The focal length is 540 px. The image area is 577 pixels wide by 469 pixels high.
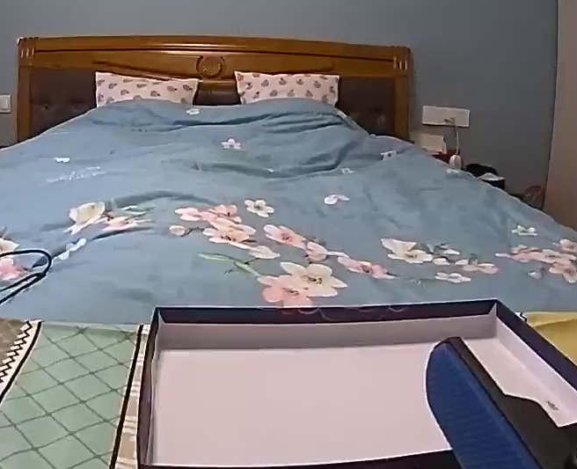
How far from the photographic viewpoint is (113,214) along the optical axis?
36.12 inches

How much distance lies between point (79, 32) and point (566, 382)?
8.119ft

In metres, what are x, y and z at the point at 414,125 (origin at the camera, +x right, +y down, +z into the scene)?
(0.621, -0.517, 2.551)

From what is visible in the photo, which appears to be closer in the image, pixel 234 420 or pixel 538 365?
pixel 234 420

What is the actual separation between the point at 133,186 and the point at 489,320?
2.603 feet

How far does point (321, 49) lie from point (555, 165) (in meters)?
1.387

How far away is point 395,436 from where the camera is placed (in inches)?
12.76

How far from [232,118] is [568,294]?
5.142 feet

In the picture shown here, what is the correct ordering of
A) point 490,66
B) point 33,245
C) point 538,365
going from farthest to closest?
1. point 490,66
2. point 33,245
3. point 538,365

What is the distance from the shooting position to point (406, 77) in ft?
7.902

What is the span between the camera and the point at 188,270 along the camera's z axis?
68.4cm

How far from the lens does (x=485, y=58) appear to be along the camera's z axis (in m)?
2.498

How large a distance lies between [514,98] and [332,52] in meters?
1.015

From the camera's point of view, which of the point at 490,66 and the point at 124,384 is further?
the point at 490,66

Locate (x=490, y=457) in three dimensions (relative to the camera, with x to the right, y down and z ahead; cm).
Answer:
(3.5, 3.8, 8.2)

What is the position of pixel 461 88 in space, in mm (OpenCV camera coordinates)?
(874, -701, 2530)

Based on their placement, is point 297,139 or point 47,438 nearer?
point 47,438

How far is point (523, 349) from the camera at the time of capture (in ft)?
1.362

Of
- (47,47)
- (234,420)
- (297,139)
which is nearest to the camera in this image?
(234,420)

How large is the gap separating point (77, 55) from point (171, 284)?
1962 millimetres

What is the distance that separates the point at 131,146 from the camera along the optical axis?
1689 mm

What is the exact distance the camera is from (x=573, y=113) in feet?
7.930

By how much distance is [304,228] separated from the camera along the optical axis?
104.1 cm
